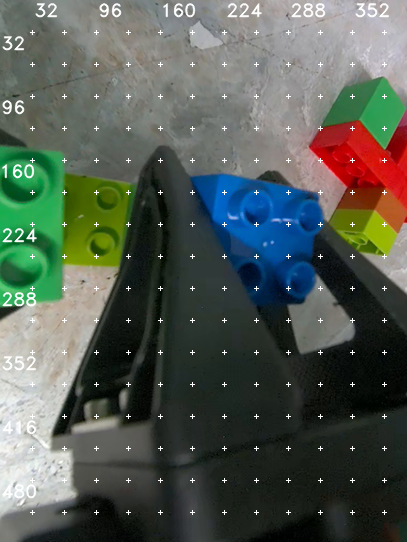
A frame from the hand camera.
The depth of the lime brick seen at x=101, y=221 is 11.6 centimeters.
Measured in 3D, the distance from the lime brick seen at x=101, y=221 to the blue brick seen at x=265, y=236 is 5.2 centimeters.
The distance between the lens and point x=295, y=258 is 9.5 centimeters.
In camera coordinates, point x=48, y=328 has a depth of 18.6 centimeters.
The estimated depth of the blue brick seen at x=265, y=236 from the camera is 9.0 centimeters.
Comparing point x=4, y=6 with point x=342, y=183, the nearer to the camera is point x=4, y=6.
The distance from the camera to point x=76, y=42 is 16.7 centimeters.
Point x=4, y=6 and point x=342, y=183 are 22.1 centimeters apart.
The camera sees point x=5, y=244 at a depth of 7.1 centimeters.
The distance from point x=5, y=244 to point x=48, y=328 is 12.4 centimeters.
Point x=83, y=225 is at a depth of 11.4 centimeters.
